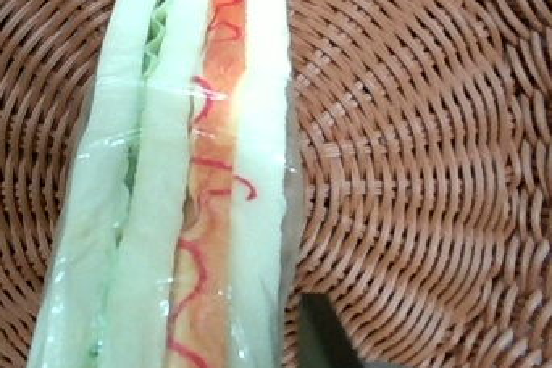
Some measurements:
To place the sandwich at [178, 231] at the basket at [470, 36], the robot would have to move it horizontally to the right in the image.
Judged by distance to the camera, the sandwich at [178, 231] versus the basket at [470, 36] is closer.
In this shot, the vertical image direction of the sandwich at [178, 231] with respect to the basket at [470, 36] is down.
